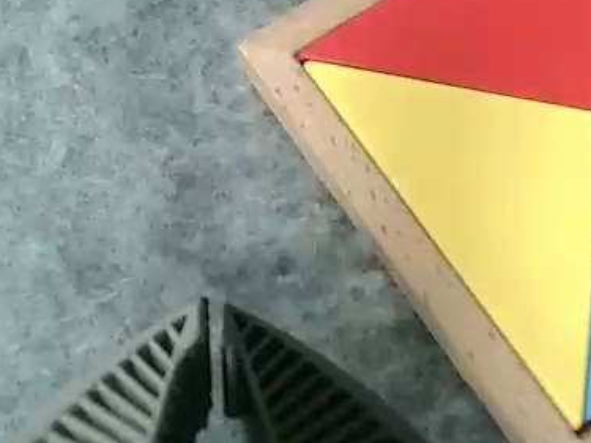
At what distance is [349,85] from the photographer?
161 mm

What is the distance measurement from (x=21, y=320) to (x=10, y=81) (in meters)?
0.058

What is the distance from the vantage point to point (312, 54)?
163 millimetres

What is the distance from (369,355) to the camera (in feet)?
0.502

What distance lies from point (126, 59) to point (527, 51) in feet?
0.308

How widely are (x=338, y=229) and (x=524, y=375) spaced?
4.9 centimetres

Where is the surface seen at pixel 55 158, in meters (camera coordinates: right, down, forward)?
(-0.056, -0.015, 0.165)

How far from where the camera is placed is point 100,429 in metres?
0.095

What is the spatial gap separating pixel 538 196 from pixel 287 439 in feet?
0.284

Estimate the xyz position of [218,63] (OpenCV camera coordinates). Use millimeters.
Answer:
(-19, -38, 172)

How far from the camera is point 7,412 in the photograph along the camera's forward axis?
0.150m

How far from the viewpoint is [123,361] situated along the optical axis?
0.356 ft

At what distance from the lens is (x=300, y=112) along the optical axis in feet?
0.520

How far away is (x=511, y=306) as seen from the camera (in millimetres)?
147

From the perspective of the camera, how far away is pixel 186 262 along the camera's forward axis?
0.158 m

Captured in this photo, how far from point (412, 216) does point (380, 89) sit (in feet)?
0.100

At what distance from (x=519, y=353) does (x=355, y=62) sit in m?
0.073

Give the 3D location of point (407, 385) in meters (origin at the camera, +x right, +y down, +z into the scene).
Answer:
(0.024, 0.035, 0.151)
